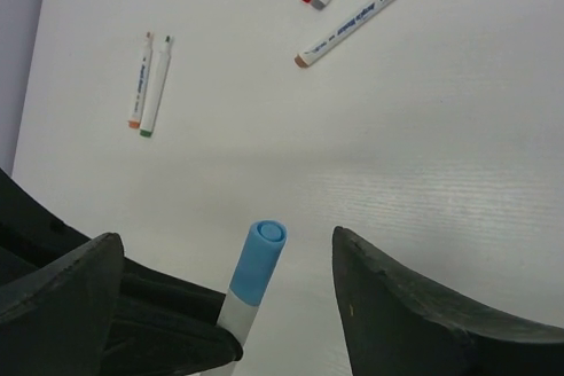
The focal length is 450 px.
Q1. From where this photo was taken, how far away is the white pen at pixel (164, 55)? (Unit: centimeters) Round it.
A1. approximately 49 cm

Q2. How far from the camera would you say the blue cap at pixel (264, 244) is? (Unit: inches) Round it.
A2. approximately 6 in

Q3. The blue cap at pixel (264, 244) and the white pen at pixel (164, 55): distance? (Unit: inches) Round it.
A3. approximately 16 in

